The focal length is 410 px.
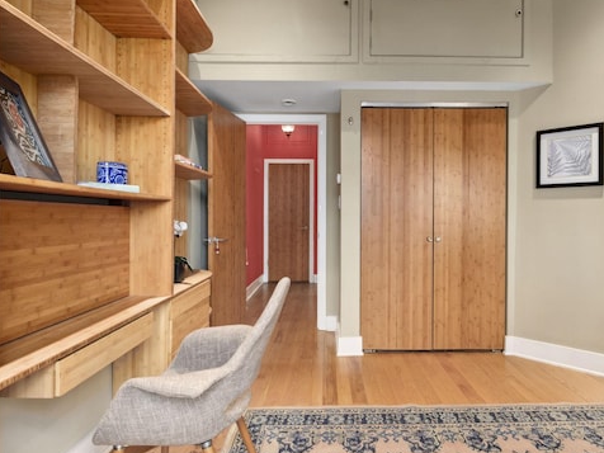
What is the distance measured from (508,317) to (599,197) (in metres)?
1.16

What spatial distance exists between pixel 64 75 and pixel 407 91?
2469 millimetres

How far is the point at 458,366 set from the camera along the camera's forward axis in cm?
295

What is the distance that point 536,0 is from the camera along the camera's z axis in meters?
3.00

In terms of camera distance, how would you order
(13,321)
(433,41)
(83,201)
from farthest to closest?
(433,41)
(83,201)
(13,321)

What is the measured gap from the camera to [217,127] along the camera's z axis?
318cm

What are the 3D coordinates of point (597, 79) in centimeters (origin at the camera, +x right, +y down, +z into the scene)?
(210, -105, 274)

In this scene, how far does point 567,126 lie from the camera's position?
290 centimetres

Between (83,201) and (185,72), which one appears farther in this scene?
(185,72)

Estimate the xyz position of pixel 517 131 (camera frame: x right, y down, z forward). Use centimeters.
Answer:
(177, -78, 321)

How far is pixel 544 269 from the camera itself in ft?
9.94

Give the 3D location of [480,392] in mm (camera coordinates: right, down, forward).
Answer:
(1142, 1064, 2465)

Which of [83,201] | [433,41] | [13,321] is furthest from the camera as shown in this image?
[433,41]

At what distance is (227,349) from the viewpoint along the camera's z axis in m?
1.77

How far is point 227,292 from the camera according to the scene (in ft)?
11.1

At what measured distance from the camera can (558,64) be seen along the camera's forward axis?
2.95 metres

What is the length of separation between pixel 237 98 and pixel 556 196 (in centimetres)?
270

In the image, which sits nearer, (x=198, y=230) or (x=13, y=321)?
(x=13, y=321)

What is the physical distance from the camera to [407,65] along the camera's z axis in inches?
120

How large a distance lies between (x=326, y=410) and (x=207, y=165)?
6.49 feet

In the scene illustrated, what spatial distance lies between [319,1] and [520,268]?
260 cm

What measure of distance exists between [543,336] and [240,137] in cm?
304
